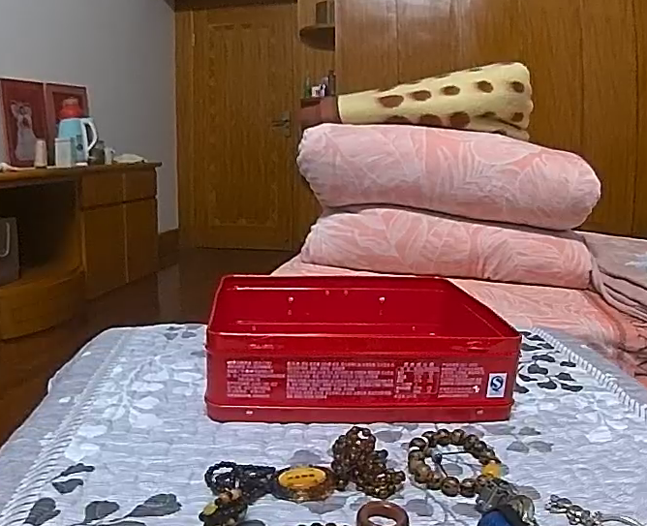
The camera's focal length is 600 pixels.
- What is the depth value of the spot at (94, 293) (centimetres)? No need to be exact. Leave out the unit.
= 255
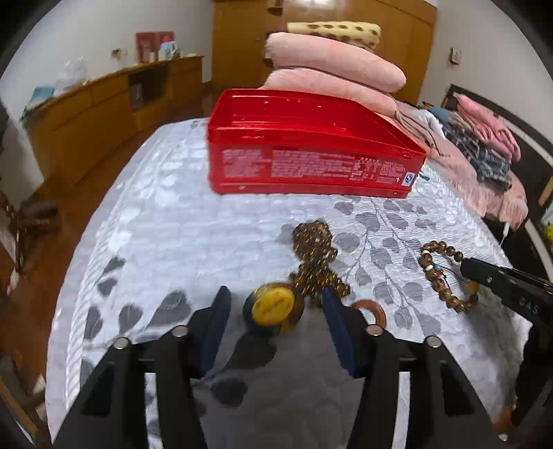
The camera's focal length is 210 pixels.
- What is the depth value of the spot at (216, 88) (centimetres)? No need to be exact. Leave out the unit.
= 284
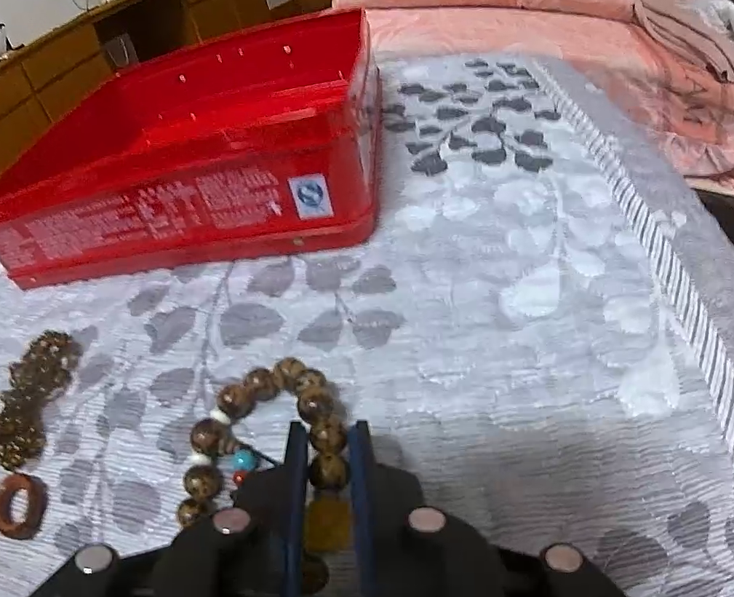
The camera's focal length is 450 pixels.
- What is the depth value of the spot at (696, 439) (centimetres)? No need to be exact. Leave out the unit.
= 11
